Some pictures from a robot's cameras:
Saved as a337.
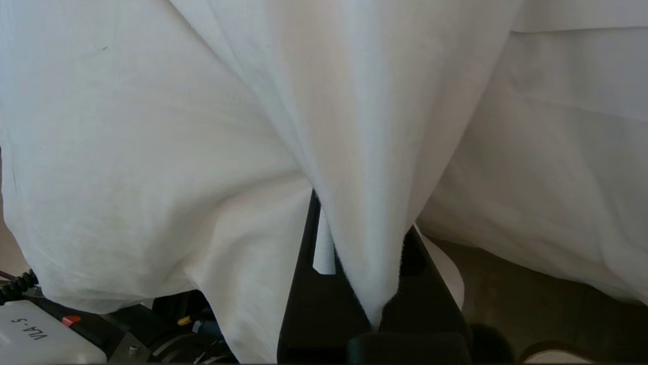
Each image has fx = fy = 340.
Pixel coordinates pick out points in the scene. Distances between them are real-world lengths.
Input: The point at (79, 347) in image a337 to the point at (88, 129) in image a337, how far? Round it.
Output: 28 cm.
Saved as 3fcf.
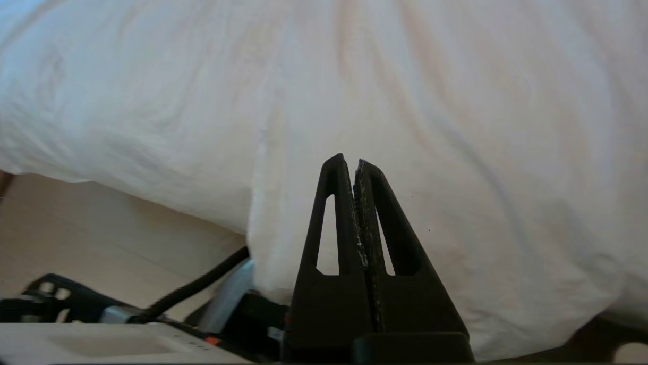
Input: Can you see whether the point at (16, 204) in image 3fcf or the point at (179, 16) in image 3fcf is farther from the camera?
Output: The point at (16, 204) in image 3fcf.
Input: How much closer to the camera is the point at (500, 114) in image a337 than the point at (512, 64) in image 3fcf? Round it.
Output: 13 cm.
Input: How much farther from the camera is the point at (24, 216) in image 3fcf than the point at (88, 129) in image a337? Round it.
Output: 140 cm.
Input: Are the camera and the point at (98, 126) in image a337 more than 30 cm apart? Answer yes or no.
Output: No.
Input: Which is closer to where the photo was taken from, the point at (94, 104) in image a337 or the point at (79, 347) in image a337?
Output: The point at (94, 104) in image a337.
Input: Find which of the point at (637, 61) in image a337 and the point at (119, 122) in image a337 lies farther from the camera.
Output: The point at (119, 122) in image a337.
